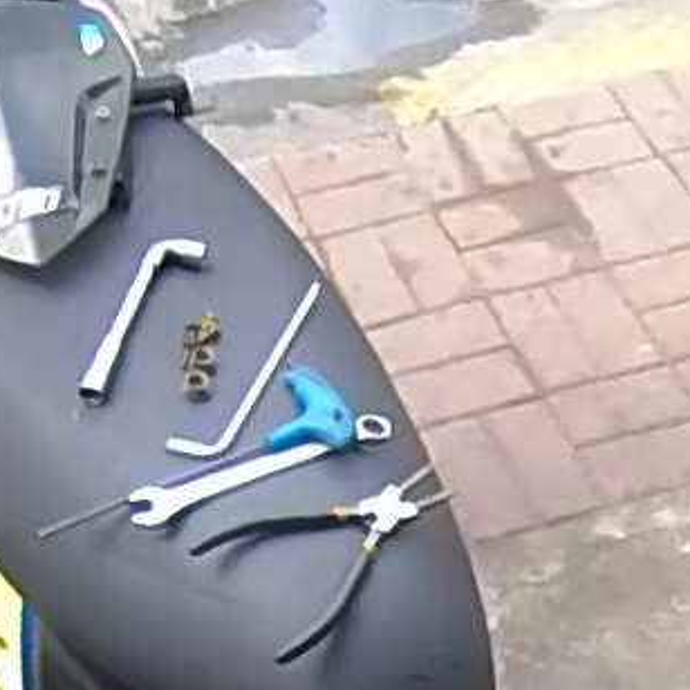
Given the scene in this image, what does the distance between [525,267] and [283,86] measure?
652mm

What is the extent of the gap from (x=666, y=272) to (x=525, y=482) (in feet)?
1.585

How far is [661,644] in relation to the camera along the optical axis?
65.65 inches

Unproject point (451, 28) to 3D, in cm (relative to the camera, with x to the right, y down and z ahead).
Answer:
(20.5, -62.1, 268.0)

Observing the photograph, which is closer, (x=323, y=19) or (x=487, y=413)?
(x=487, y=413)

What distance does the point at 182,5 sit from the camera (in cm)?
260.6

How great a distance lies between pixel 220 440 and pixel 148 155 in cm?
29.5

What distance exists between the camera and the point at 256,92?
2471mm

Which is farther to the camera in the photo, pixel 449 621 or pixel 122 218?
pixel 122 218

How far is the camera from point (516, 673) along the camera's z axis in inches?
64.00

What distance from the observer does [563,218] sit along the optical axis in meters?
2.216

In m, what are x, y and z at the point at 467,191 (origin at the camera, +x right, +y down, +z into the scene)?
(0.202, -0.255, 2.269)

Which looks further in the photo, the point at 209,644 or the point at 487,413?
the point at 487,413

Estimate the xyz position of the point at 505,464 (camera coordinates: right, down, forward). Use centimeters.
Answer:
(22.2, 16.8, 186.6)

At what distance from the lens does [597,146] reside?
7.653 feet

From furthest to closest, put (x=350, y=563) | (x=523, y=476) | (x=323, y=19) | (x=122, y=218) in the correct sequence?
(x=323, y=19)
(x=523, y=476)
(x=122, y=218)
(x=350, y=563)

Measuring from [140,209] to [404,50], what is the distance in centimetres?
175.2

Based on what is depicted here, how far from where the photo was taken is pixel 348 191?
87.98 inches

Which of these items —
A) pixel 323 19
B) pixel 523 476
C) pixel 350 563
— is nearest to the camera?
pixel 350 563

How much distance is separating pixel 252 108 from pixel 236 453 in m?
1.614

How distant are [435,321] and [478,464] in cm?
28.7

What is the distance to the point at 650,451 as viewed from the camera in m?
1.893

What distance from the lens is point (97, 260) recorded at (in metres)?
0.953
